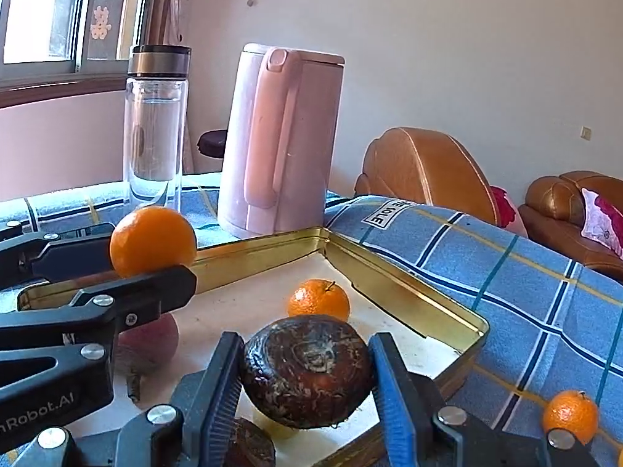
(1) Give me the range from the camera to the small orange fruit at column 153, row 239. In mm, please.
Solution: About 148 millimetres
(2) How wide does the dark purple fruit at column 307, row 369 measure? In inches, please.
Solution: About 1.5 inches
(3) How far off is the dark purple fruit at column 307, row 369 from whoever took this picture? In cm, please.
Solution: About 10.0 centimetres
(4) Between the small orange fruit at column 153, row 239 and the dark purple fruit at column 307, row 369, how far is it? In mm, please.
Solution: About 87 millimetres
